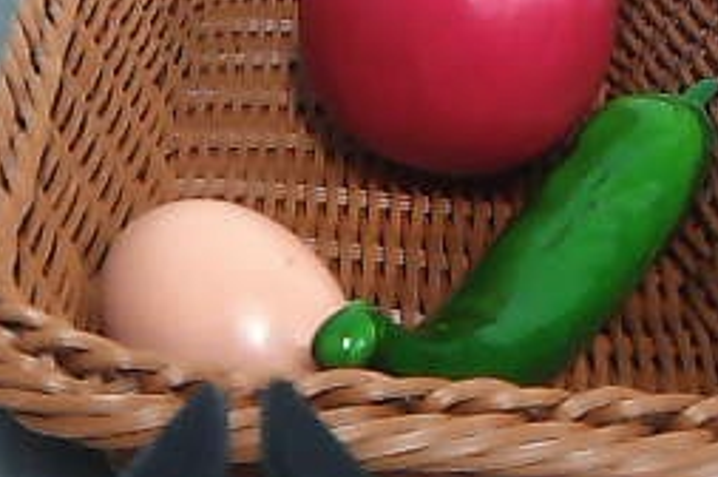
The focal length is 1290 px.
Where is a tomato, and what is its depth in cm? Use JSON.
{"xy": [455, 18], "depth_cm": 30.3}
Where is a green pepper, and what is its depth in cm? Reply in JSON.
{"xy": [569, 259], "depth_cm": 27.4}
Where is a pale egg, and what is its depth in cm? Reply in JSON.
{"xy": [208, 288], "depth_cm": 24.4}
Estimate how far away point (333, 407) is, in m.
0.200
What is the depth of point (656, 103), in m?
0.319
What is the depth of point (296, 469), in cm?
10.2
